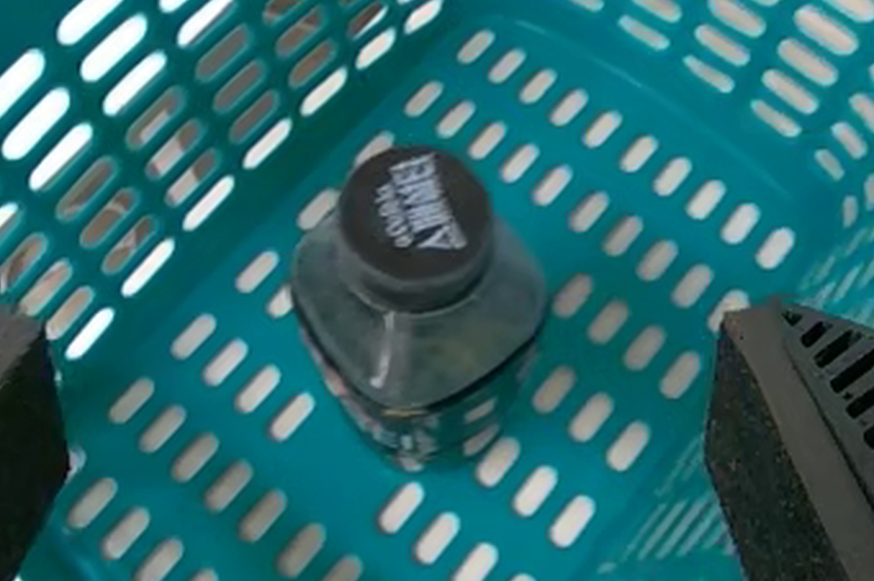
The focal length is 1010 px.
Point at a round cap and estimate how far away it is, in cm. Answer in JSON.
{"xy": [415, 217], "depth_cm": 24.7}
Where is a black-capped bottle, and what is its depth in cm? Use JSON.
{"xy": [420, 302], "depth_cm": 24.6}
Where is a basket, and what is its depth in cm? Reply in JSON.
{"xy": [764, 14], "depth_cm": 39.0}
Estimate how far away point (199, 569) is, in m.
0.373
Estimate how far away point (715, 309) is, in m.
0.419
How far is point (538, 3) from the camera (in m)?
0.462
